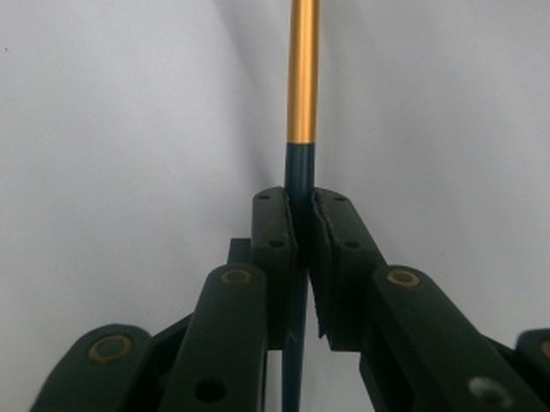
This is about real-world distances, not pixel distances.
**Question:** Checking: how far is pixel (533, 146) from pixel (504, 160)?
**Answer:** About 11 mm.

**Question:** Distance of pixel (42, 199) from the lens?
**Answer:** About 122 mm.

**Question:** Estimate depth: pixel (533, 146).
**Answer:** About 130 mm.

